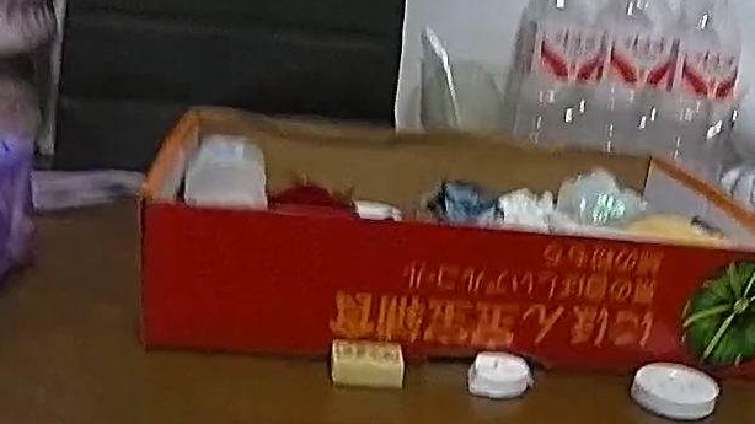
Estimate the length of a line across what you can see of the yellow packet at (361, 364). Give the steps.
Physical size ≈ 3.4 cm
Opposite edges: (329, 363), (406, 367)
Apparent size = √((406 − 329)² + (367 − 363)²) = 77 px
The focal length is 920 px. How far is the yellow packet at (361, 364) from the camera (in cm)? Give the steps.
Distance = focal length × physical size ÷ apparent size = 920 × 3.4 ÷ 77 = 40.6 cm
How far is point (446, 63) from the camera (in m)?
0.775
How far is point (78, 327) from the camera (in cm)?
43.1
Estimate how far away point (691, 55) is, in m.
0.734
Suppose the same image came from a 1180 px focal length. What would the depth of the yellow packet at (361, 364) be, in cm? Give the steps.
Distance = focal length × physical size ÷ apparent size = 1180 × 3.4 ÷ 77 = 52.1 cm
